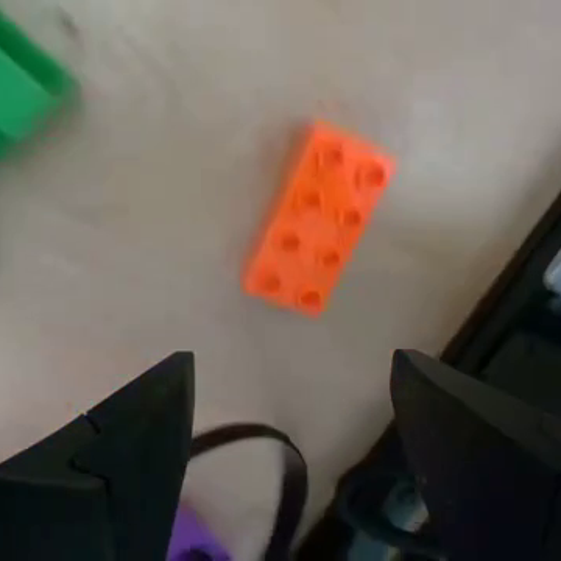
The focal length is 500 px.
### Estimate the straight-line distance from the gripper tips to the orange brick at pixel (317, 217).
8.0 cm.

